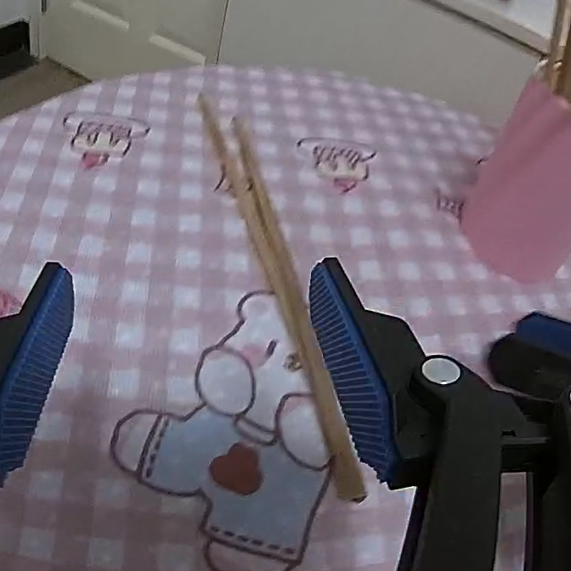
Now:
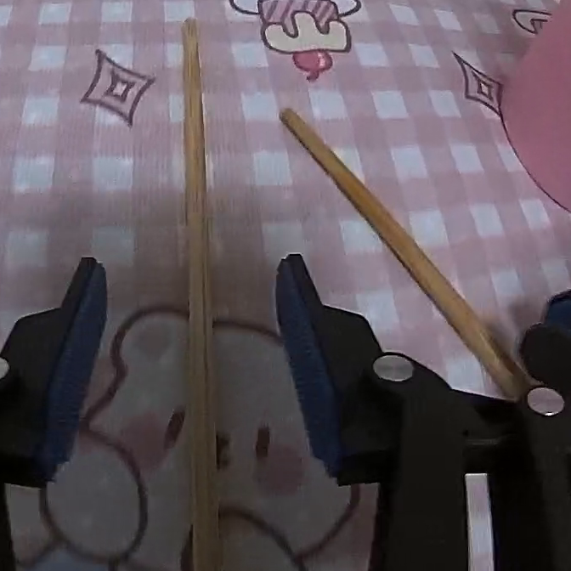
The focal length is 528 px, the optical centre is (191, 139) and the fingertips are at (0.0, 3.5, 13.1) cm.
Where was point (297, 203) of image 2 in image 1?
[335, 252]
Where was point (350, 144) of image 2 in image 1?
[365, 227]
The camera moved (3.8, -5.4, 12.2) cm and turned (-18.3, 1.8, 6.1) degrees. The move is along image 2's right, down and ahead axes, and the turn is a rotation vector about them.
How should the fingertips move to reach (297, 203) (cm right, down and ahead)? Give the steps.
Same point in image 1: (335, 252)
Lens distortion: small
Without the rotation = (335, 252) rotated by (18.3, -1.8, -6.1) degrees = (318, 67)
Disparity in y = 67 - 203 = -136 px
Pixels from centre = 67 - 139 = -72 px
Depth = (focal length · move down - pixels from centre · move ahead) / disparity = (528 · (-5.4) - (-72) · 12.2) / (-136) = (-2851.2 - (-878.4)) / (-136) = -1972.8 / (-136) = 14.5 cm
Right of the camera = (x - centre x) · depth / focal length = (297 - 191) · 14.5 / 528 = 2.9 cm
Down from the camera = (y - centre y) · depth / focal length = (203 - 139) · 14.5 / 528 = 1.8 cm
Offset = (right, down, depth) - fingertips = (2.9, 1.8, 14.5) - (0.0, 3.5, 13.1) = (2.9, -1.7, 1.4) cm
Between the fingers? no
